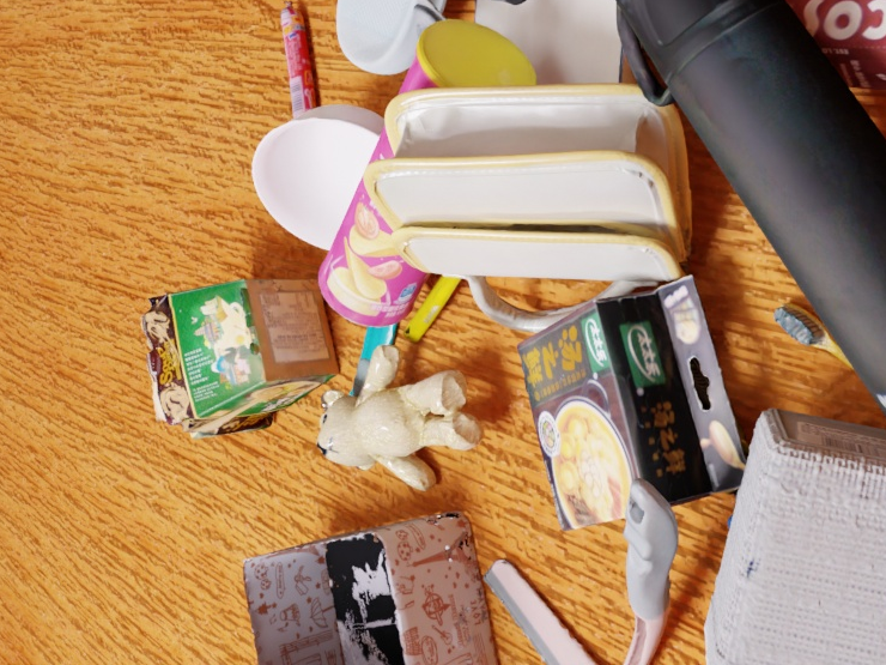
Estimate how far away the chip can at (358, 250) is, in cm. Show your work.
Opposite edges: (492, 29), (336, 313)
Physical size parallel to the image plane ≈ 20.1 cm
Size in the image = √((492 − 336)² + (313 − 29)²) = 324 px
Focal length ≈ 1100 px
Distance from the camera = focal length × physical size ÷ size in the image = 1100 × 20.1 ÷ 324 = 68.2 cm
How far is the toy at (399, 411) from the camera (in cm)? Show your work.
Opposite edges: (324, 393), (479, 442)
Physical size parallel to the image plane ≈ 10.9 cm
Size in the image = √((479 − 324)² + (442 − 393)²) = 163 px
Distance from the camera = focal length × physical size ÷ size in the image = 1100 × 10.9 ÷ 163 = 73.6 cm
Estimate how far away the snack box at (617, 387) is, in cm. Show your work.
Opposite edges: (618, 296), (672, 503)
Physical size parallel to the image plane ≈ 11.7 cm
Size in the image = √((672 − 618)² + (503 − 296)²) = 214 px
Distance from the camera = focal length × physical size ÷ size in the image = 1100 × 11.7 ÷ 214 = 60.1 cm
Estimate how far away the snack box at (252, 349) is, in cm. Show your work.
Opposite edges: (148, 371), (332, 339)
Physical size parallel to the image plane ≈ 14.3 cm
Size in the image = √((332 − 148)² + (371 − 339)²) = 187 px
Distance from the camera = focal length × physical size ÷ size in the image = 1100 × 14.3 ÷ 187 = 84.1 cm
